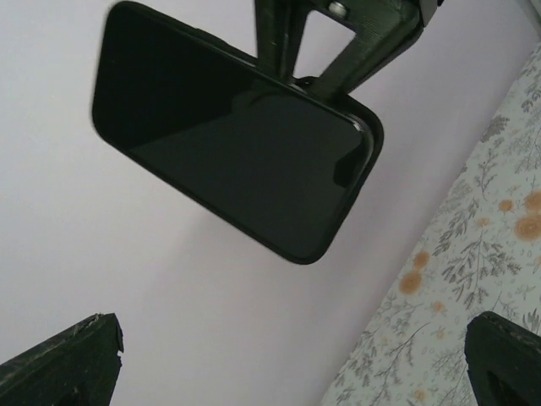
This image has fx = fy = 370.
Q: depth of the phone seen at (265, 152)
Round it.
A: 0.16 m
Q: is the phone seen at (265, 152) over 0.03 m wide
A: yes
